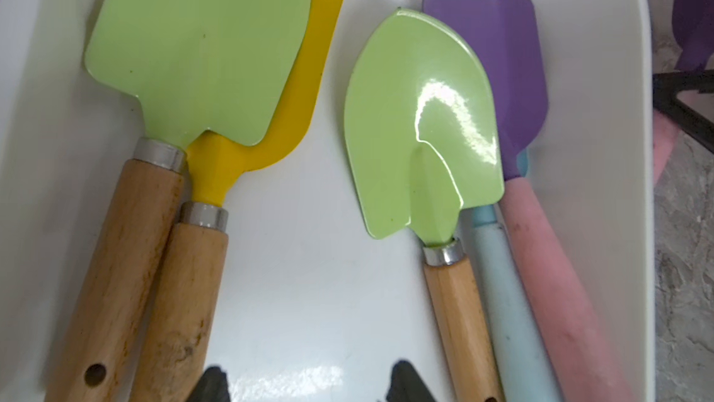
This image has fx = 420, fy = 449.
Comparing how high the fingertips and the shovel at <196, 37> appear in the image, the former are lower.
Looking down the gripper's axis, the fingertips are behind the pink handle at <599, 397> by 0.045 m.
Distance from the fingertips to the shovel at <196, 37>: 0.111 m.
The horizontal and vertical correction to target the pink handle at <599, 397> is 0.116 m to the right and 0.074 m down.
